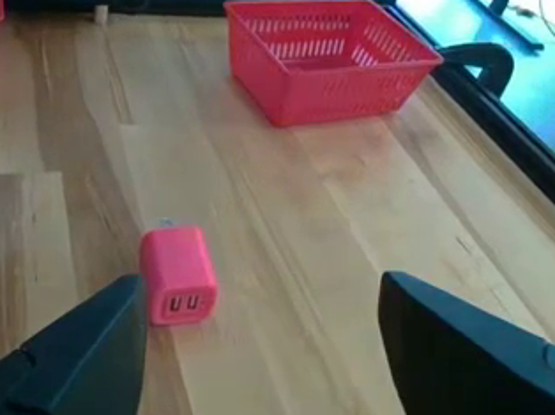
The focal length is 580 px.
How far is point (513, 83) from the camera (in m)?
2.51
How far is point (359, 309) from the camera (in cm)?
33.2
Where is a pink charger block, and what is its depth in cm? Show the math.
Position in the image: (179, 274)
Opposite edges: (172, 227), (187, 323)
Size in the image = sqrt((187 - 172)**2 + (323 - 227)**2) = 97 px
True size ~ 5.0 cm
Distance from the camera = focal length * true size / size in the image = 580 * 5.0 / 97 = 29.9 cm
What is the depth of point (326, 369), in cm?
29.9
